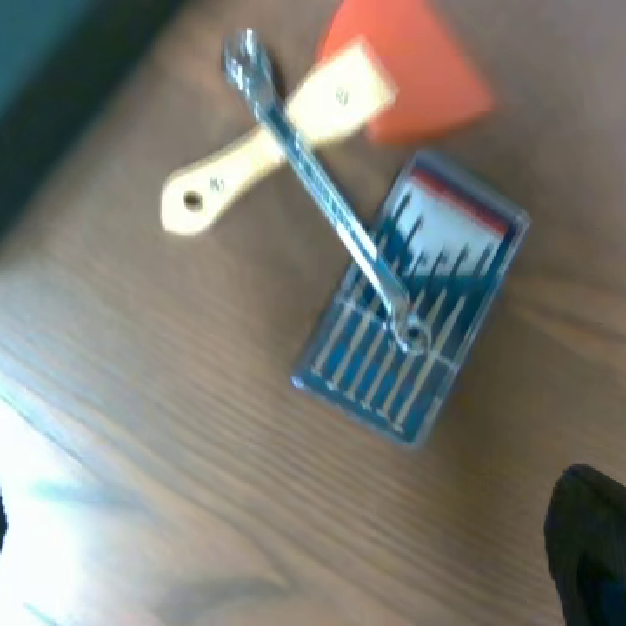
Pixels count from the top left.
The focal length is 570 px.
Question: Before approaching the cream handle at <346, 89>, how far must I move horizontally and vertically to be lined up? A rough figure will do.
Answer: right by 0.05 metres / up by 0.06 metres

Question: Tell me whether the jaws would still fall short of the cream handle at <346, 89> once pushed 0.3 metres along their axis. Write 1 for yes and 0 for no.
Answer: 0

